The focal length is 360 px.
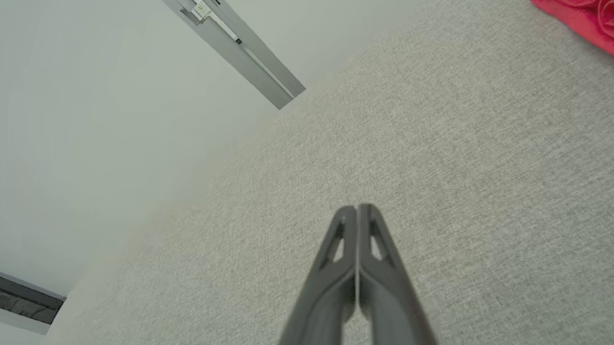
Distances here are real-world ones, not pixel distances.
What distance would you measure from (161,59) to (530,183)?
710 millimetres

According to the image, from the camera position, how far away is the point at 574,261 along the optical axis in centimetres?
13.2

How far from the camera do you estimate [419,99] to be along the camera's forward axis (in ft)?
0.832

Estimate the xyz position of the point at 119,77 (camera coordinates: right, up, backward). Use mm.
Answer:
(-364, 185, -737)

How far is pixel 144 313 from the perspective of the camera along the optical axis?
34.9 centimetres

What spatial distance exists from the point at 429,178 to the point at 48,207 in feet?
3.423

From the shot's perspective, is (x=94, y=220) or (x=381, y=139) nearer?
(x=381, y=139)

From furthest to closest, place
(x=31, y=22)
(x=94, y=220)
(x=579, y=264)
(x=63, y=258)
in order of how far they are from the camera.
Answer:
(x=63, y=258) → (x=94, y=220) → (x=31, y=22) → (x=579, y=264)

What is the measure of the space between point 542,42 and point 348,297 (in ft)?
0.706

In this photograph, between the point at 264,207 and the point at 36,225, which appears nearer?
the point at 264,207

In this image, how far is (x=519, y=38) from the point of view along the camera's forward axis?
221 millimetres

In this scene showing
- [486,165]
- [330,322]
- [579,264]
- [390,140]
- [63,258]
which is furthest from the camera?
[63,258]

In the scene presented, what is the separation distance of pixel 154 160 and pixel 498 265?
0.841 meters

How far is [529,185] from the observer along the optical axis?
0.161 m

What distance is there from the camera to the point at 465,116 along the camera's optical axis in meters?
0.212

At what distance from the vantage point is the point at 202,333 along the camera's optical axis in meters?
0.266

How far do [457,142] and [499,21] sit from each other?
111 millimetres

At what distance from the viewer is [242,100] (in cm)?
77.2

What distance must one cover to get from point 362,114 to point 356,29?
45.3cm

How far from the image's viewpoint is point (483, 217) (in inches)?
6.61

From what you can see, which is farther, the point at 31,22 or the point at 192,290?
the point at 31,22

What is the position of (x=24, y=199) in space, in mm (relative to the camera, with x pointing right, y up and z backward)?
(-696, -67, -929)

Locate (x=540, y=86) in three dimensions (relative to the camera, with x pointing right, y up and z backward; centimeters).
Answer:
(12.9, 4.8, -18.8)
